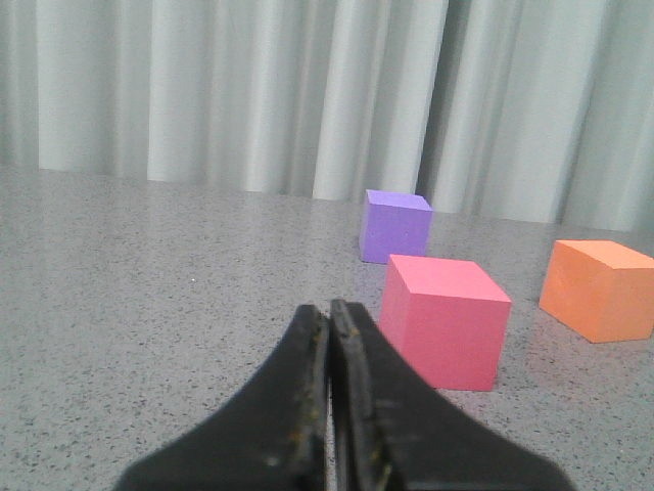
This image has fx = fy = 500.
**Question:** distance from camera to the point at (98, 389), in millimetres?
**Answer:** Close to 264 millimetres.

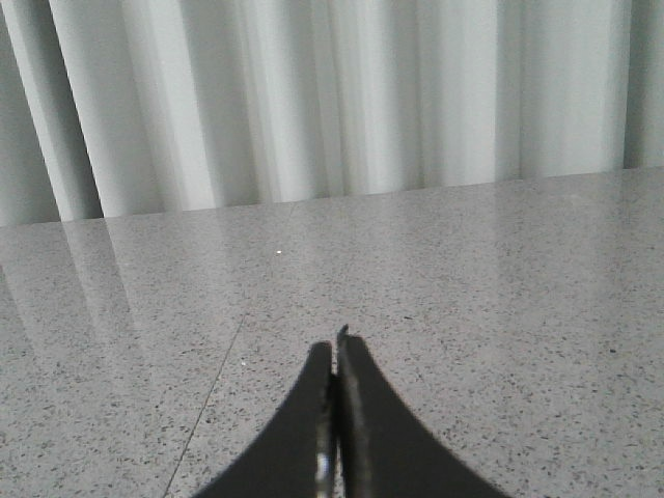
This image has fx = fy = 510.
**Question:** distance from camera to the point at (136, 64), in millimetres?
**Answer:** Close to 696 millimetres.

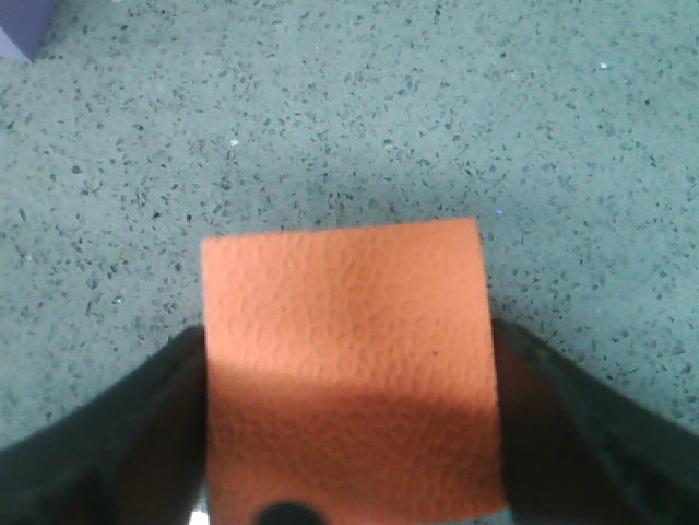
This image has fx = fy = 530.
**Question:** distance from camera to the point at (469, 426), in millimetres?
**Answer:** Close to 106 millimetres.

